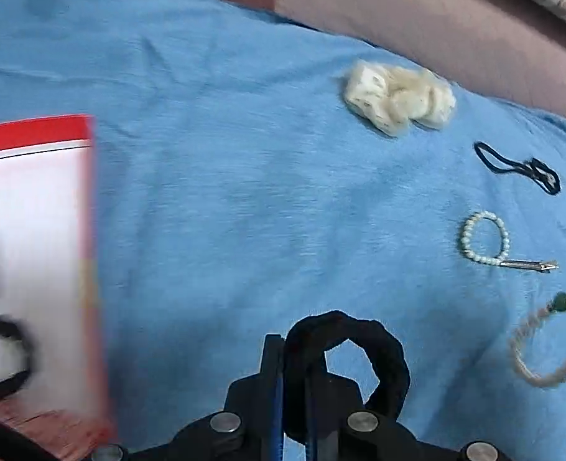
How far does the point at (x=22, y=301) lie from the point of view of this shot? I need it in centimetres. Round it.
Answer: Approximately 17 cm.
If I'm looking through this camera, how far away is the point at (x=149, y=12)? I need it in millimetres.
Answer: Approximately 371 mm.
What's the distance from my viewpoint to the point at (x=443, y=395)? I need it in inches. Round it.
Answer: Approximately 8 in.
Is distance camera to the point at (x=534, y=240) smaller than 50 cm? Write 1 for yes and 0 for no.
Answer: 1
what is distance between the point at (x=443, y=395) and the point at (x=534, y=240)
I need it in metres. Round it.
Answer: Approximately 0.21 m.
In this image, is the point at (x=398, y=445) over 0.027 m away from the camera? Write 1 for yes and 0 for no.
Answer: 1
